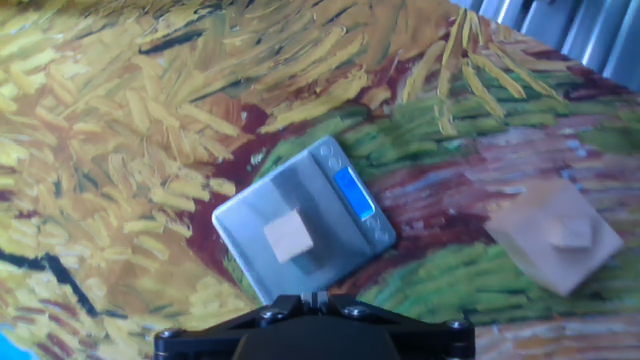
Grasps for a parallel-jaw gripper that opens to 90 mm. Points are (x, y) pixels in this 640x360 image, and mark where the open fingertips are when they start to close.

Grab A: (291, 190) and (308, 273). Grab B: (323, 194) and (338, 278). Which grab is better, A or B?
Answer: A

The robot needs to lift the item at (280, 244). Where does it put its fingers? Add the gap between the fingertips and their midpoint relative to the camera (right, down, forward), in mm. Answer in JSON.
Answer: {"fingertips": [[263, 249], [320, 219]], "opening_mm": 52, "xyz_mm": [-26, 48, 370]}

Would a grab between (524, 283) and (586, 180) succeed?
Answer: Yes

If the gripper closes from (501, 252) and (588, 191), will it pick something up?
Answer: Yes

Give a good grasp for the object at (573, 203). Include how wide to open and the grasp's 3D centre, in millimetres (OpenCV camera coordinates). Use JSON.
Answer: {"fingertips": [[517, 272], [597, 201]], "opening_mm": 78, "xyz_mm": [172, 45, 332]}

